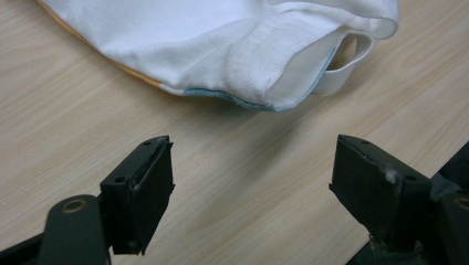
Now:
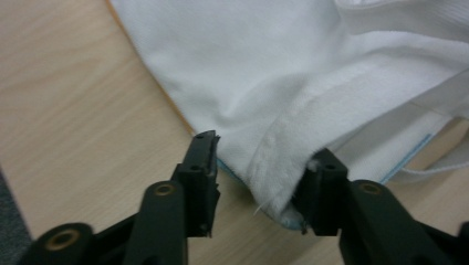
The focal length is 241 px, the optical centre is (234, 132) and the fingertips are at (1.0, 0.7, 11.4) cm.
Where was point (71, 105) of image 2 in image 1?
[30, 93]
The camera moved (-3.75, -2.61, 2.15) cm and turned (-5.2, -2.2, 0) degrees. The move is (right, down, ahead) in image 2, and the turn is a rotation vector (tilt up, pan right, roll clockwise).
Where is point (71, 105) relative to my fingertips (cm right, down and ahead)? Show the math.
Match in image 1: (30, 93)
Lens distortion: small
Without the rotation = (30, 93) rotated by (5.2, 2.2, 0) degrees = (42, 72)
Shift in y = 72 − 105 = -33 px
Pixels from centre = 72 − 132 = -60 px
Depth = (focal length × move down − pixels from centre × move ahead) ÷ shift = (241 × (-2.61) − (-60) × 2.15) ÷ (-33) = (-629.01 − (-129)) ÷ (-33) = -500.01 ÷ (-33) = 15.2 cm
Right of the camera = (x − centre x) × depth ÷ focal length = (71 − 234) × 15.2 ÷ 241 = -10.3 cm
Down from the camera = (y − centre y) × depth ÷ focal length = (105 − 132) × 15.2 ÷ 241 = -1.7 cm
Offset = (right, down, depth) − fingertips = (-10.3, -1.7, 15.2) − (1.0, 0.7, 11.4) = (-11.3, -2.4, 3.8) cm
Is that point where the fingertips would close? no
